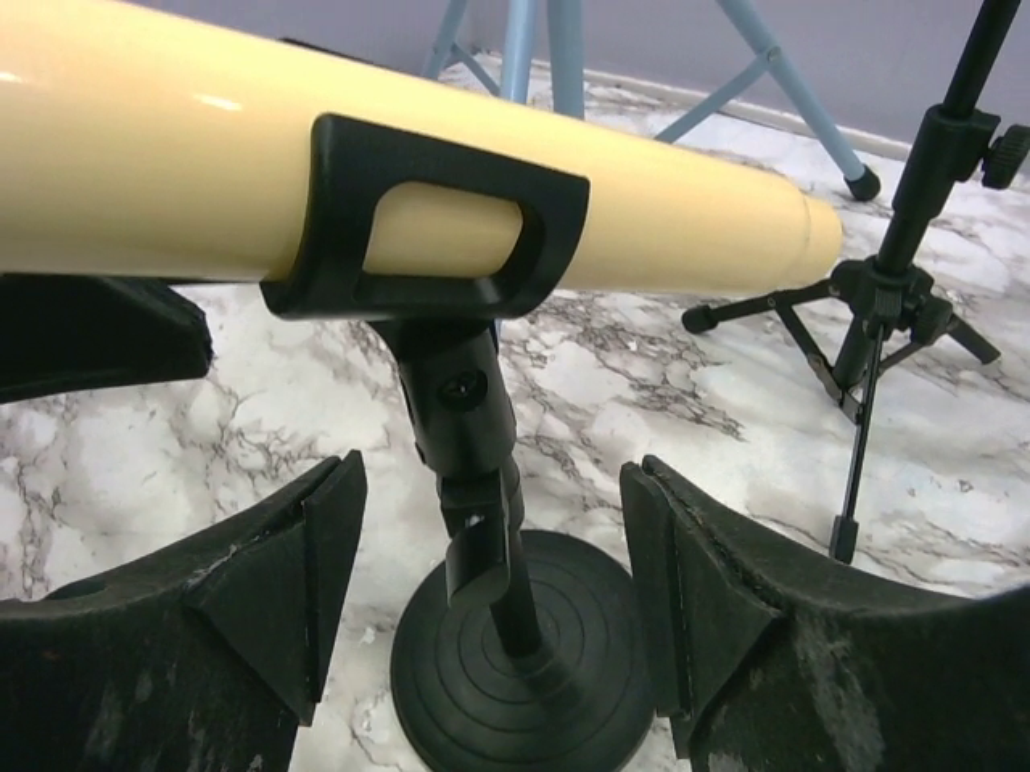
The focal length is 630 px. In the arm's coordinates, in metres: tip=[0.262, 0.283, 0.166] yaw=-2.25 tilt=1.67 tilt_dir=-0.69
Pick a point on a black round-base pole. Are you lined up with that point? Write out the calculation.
Black round-base pole: pixel (567, 706)
Spot straight below the gripper: (495, 473)
Error right in the image ~ 0.010 m
Error up in the image ~ -0.005 m
Image right, in the arm's axes = (cos(yaw), sin(yaw)) = (cos(-2.25), sin(-2.25)) = (-0.628, -0.778)
Image up, in the arm's axes = (-sin(yaw), cos(yaw)) = (0.778, -0.628)
Move = error right * image right + error up * image up = 0.010 * (-0.628, -0.778) + (-0.005) * (0.778, -0.628) = (-0.010, -0.005) m
Goal = tip + move = (0.262, 0.283) + (-0.010, -0.005) = (0.252, 0.278) m
Length of the move = sqrt((-0.010)**2 + (-0.005)**2) = 0.011 m
Lined up (within 0.02 m)? 0.011 < 0.02, so yes
